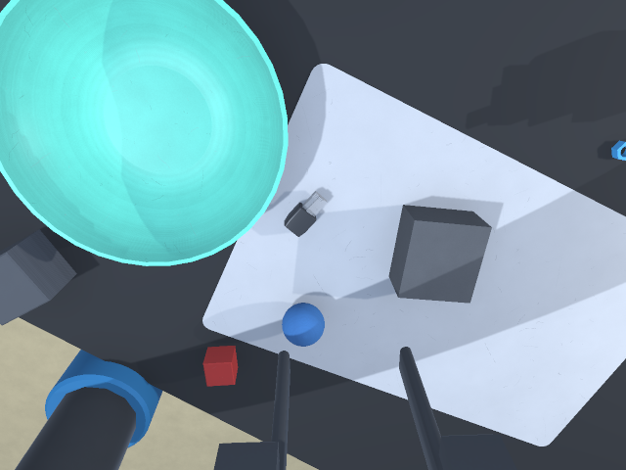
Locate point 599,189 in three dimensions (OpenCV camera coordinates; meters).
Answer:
(0.226, -0.036, 0.340)

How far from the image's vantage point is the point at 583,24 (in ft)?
0.965

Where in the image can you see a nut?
(618, 149)

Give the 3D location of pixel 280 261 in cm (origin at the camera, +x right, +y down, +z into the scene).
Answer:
(-2.7, 2.2, 35.2)

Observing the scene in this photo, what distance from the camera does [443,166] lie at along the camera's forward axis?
32.7 cm

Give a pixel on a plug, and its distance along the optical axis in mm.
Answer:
(304, 214), 323 mm

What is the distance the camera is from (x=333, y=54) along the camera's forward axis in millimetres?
294

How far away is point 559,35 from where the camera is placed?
296 mm

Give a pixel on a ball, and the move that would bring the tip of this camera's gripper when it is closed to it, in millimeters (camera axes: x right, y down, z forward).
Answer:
(303, 324), offset (-18, 29, 196)

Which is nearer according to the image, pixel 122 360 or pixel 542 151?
pixel 542 151

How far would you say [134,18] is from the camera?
0.268 meters

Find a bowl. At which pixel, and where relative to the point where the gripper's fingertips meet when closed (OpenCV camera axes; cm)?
(140, 124), offset (-13.1, -11.8, 16.1)

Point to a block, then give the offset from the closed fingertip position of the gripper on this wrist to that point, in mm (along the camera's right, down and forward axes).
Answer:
(438,254), offset (82, -27, 175)

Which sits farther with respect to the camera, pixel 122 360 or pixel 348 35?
pixel 122 360

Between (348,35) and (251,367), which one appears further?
(251,367)

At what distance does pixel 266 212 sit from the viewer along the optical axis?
33.5cm

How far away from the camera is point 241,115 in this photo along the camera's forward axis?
29.7 centimetres

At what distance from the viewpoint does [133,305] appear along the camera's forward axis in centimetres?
36.2

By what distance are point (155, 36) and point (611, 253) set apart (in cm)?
39.0

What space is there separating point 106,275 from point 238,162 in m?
0.149

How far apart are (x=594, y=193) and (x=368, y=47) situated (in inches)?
8.40

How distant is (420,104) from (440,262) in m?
0.116
